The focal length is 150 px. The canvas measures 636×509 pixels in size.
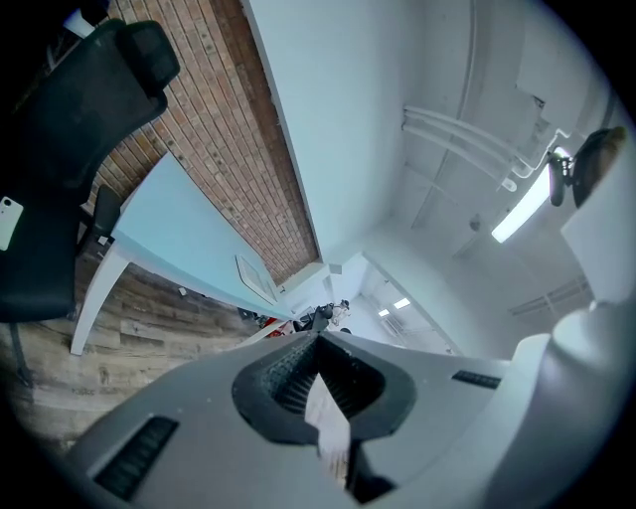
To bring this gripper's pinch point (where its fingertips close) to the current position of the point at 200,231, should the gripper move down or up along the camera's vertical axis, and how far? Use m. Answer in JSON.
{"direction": "up", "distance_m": 0.157}

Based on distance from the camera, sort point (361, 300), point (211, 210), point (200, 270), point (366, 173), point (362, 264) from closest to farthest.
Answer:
point (200, 270) → point (211, 210) → point (366, 173) → point (362, 264) → point (361, 300)

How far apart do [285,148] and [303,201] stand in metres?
0.52

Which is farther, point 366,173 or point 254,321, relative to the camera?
point 254,321

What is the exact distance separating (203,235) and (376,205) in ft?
7.46

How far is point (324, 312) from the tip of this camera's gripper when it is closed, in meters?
2.27

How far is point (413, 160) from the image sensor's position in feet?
5.67

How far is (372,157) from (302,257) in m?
1.61

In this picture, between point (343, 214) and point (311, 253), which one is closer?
point (343, 214)

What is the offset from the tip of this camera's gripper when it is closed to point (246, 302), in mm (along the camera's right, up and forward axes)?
(-320, -154, 496)

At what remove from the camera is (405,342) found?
18.335 feet

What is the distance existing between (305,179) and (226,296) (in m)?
1.06

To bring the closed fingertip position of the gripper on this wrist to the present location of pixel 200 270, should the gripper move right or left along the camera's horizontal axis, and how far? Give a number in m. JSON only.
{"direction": "left", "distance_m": 0.369}

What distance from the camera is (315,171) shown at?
1.17 meters

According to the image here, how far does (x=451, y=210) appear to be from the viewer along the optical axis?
6.059 feet

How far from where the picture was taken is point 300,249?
2.05 meters

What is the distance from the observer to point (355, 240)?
103.18 inches

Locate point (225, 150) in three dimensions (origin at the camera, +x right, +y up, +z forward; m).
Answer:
(-0.602, 0.680, 0.762)

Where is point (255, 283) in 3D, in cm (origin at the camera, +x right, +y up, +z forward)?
(-34.6, -15.8, 79.2)

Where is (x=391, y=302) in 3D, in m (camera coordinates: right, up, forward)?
(2.733, -1.774, 5.181)

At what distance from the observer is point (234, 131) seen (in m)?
0.71

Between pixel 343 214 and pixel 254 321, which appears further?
pixel 254 321

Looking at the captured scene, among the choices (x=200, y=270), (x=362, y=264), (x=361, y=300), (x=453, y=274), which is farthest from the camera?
(x=361, y=300)

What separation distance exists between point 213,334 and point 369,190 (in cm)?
241.2

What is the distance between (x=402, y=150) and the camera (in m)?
1.61

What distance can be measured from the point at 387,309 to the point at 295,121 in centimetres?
669.0

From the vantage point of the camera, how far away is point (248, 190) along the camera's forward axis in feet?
3.50
